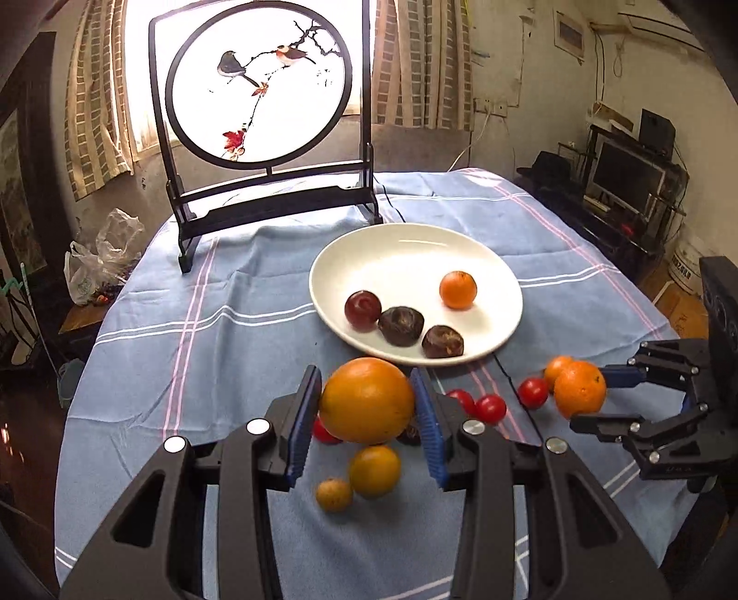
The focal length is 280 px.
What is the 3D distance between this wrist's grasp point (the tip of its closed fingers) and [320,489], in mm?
107

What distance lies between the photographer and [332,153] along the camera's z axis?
1047 mm

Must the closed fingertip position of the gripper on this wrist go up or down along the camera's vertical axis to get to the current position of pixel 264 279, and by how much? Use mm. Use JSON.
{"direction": "up", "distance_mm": 69}

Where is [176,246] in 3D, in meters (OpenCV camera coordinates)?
(-0.355, -0.107, 0.443)

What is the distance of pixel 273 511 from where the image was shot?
164 millimetres

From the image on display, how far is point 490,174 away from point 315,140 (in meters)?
0.554

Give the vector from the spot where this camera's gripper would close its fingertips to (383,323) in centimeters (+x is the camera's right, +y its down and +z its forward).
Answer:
(1.8, -1.5, 14.8)

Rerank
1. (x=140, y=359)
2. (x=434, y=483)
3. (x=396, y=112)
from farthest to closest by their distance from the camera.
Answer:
(x=396, y=112) > (x=140, y=359) > (x=434, y=483)

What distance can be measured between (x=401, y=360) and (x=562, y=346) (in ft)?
0.696

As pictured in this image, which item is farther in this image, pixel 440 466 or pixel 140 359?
pixel 140 359

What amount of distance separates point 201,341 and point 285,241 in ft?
0.739

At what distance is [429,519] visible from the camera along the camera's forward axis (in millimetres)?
162

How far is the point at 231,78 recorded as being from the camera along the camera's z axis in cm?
28.7

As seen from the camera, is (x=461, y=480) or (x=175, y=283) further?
(x=175, y=283)

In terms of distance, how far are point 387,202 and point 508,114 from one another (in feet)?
3.461

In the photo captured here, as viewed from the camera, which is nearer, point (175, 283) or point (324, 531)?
point (324, 531)

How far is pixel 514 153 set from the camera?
3.737 feet

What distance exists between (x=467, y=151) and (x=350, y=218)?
3.066 ft

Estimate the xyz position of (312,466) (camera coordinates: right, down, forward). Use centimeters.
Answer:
(-4.2, 12.9, 19.7)

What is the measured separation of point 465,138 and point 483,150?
11.3 cm

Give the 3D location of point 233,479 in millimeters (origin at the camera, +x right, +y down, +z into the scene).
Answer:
(-32, 43, 54)

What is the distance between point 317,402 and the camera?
4.15 inches

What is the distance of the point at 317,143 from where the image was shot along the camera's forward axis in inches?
16.30

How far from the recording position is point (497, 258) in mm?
354

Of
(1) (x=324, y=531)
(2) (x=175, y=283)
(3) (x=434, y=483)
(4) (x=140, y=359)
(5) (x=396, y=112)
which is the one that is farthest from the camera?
(5) (x=396, y=112)

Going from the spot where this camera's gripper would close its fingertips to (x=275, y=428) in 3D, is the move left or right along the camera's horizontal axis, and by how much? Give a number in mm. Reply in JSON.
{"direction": "left", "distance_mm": 28}

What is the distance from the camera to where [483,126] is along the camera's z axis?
3.403 feet
